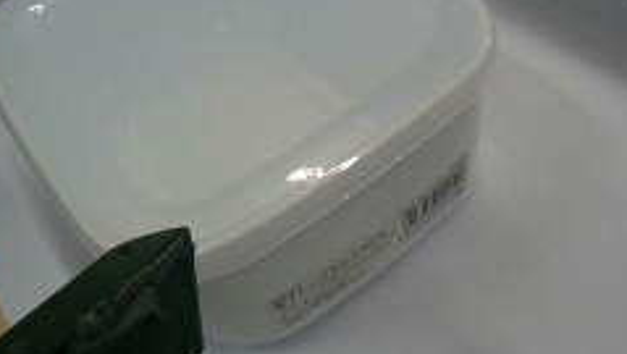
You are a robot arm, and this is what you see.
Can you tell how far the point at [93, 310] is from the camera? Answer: About 7.0 centimeters.
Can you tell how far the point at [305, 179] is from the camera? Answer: About 13.0 centimeters.
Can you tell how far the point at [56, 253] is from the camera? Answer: About 21.1 centimeters.
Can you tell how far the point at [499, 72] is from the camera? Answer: About 21.7 centimeters.
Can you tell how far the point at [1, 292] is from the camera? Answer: About 20.5 centimeters.
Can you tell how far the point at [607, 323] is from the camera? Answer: About 15.1 centimeters.
